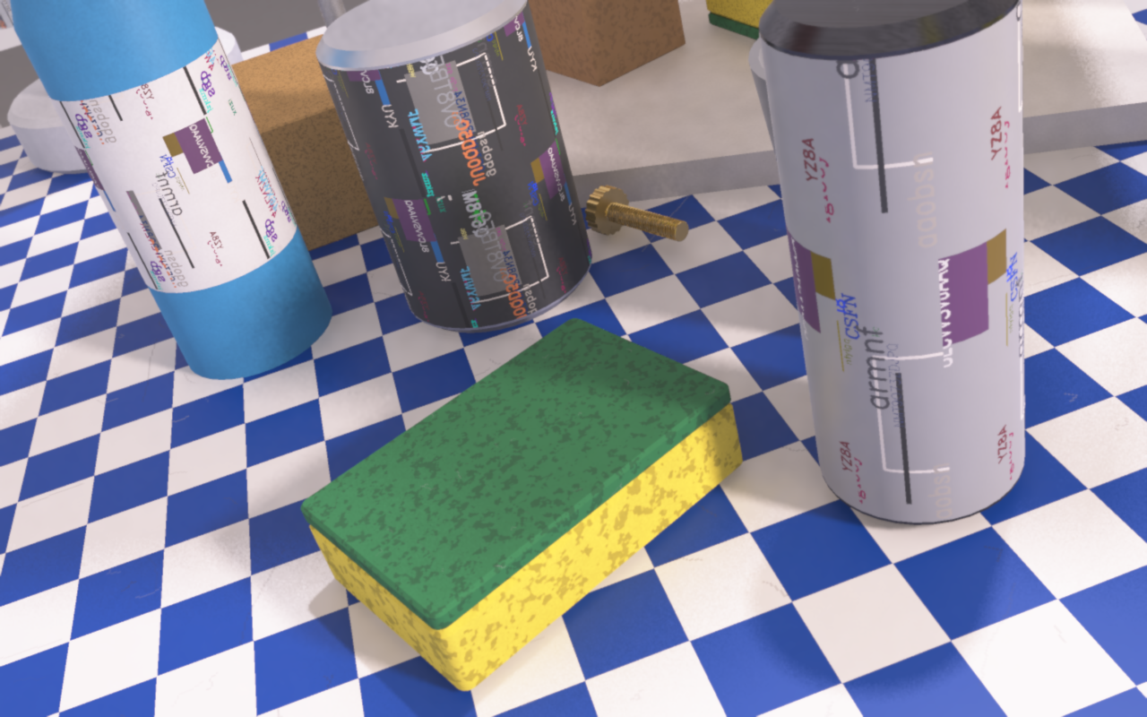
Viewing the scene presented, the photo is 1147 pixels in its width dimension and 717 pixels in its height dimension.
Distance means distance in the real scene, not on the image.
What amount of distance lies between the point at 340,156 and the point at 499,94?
0.142 meters

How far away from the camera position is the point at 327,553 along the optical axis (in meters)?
0.314

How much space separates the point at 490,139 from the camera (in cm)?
37.5

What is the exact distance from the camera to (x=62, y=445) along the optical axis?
42.1 centimetres

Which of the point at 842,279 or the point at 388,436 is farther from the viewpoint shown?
the point at 388,436

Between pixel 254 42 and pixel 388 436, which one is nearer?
pixel 388 436

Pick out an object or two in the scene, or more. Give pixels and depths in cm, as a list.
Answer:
- sponge (523, 494): 29.3 cm

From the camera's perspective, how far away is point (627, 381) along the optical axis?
1.058ft

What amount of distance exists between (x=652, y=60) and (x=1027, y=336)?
0.892ft

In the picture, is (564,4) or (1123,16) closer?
(1123,16)

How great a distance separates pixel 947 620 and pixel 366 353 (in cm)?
23.7

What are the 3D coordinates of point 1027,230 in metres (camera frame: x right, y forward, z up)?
(0.156, 0.391, 0.044)

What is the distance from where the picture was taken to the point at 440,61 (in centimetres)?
35.6

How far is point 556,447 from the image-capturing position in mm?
306

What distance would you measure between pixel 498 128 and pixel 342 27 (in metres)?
0.066

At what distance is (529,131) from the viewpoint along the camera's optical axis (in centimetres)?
38.3

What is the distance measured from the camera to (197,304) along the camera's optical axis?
0.413 metres

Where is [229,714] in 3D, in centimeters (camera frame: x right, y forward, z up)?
(-8.9, 29.5, -9.2)
